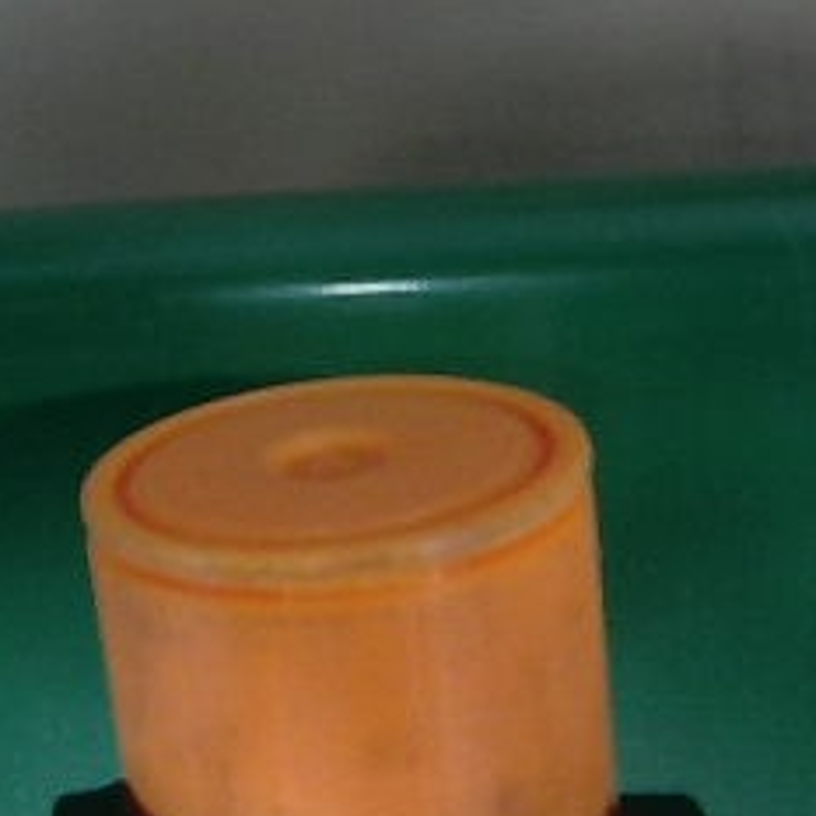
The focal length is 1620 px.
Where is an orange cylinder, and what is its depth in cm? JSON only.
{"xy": [344, 569], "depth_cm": 12.5}
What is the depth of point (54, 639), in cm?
20.1
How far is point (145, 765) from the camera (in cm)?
13.9
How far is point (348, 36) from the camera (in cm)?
24.5
